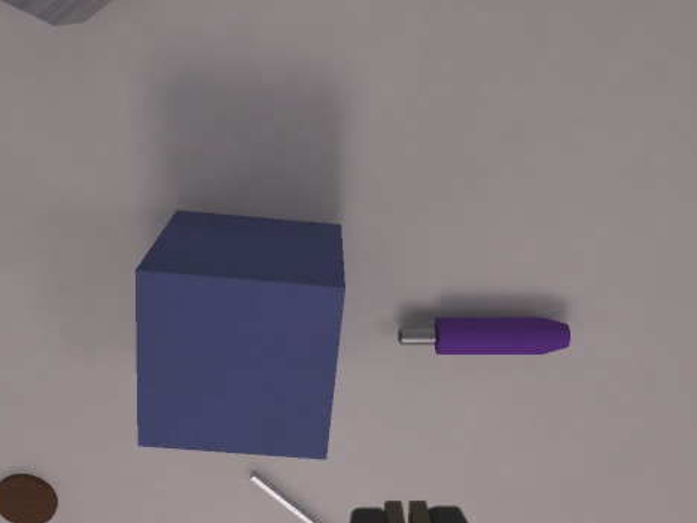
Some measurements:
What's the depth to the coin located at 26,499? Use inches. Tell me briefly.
Looks like 8.6 inches.
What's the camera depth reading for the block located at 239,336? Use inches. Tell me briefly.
Somewhere near 6.0 inches.
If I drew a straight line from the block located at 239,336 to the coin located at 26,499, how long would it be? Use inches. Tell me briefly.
Close to 4.7 inches.
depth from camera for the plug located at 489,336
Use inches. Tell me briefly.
Depth: 7.6 inches.
